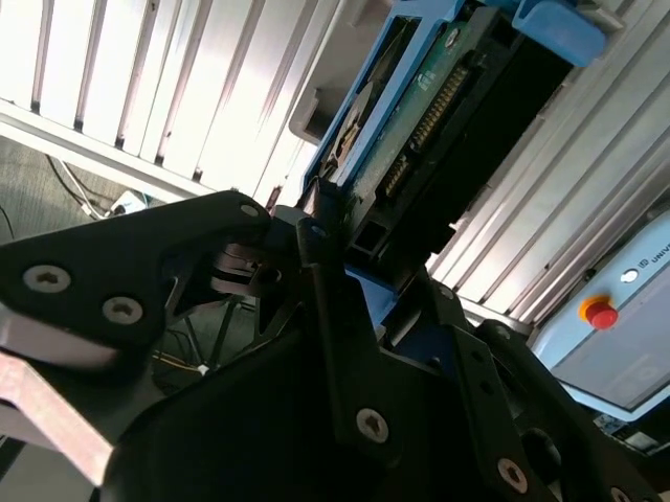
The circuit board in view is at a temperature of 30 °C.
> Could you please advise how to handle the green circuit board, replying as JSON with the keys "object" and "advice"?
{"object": "green circuit board", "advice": "Hold it by its edges, avoid touching the contacts, and guard against static."}
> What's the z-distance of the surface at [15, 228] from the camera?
1.393 m, roughly.
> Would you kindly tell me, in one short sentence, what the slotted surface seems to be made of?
It seems to be made of metal.
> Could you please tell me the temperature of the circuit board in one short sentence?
The circuit board is at 30 °C.
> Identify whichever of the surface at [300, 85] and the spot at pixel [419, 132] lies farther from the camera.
The surface at [300, 85], I'd say.
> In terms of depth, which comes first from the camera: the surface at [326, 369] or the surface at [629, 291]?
Going with the surface at [326, 369].
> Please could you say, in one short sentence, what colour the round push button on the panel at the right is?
The round push button is red.
